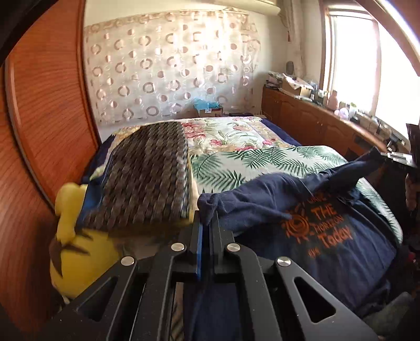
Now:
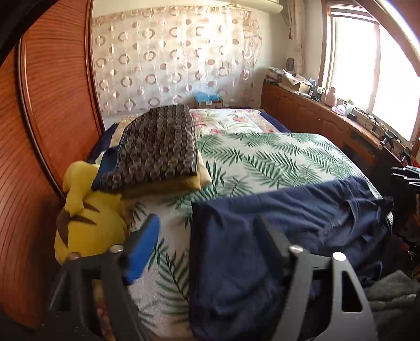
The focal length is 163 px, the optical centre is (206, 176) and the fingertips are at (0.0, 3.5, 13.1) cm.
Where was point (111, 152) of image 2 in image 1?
[95, 183]
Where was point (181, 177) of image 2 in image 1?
[170, 222]
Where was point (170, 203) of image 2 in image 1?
[163, 243]
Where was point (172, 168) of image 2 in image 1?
[158, 213]
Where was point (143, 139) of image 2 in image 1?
[130, 167]
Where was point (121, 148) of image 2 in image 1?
[106, 179]
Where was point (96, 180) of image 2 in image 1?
[79, 219]
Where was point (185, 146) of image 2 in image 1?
[174, 181]
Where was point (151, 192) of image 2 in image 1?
[139, 234]
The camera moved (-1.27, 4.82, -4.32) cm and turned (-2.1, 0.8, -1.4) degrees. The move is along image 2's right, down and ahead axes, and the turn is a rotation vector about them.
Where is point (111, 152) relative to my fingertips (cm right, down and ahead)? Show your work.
In image 1: (95, 183)
Lens distortion: too large to triangulate
Estimated depth ≈ 28.8 cm
Right of the camera ≈ -19.3 cm
Down from the camera ≈ -5.0 cm
From the fingertips = (right, down, depth) − fingertips = (-19.3, -5.0, 28.8) − (0.0, 3.5, 13.1) = (-19.3, -8.5, 15.7) cm
Between the fingers? no
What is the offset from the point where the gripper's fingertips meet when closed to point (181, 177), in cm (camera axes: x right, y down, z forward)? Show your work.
In image 1: (170, 222)
Lens distortion: small
Corrected for the turn = (170, 222) rotated by (2.1, -0.8, 1.4) degrees = (167, 215)
Parallax in y = 215 − 177 = 38 px
Pixels from centre = 215 − 176 = 39 px
Depth = (focal length × move down − pixels from centre × move ahead) ÷ parallax = (163 × 4.82 − 39 × (-4.32)) ÷ 38 = (785.66 − (-168.48)) ÷ 38 = 954.14 ÷ 38 = 25.1 cm
Right of the camera = (x − centre x) × depth ÷ focal length = (181 − 206) × 25.1 ÷ 163 = -3.8 cm
Down from the camera = (y − centre y) × depth ÷ focal length = (177 − 176) × 25.1 ÷ 163 = 0.2 cm
From the fingertips = (right, down, depth) − fingertips = (-3.8, 0.2, 25.1) − (0.0, 3.5, 13.1) = (-3.8, -3.3, 12.0) cm
Between the fingers? no
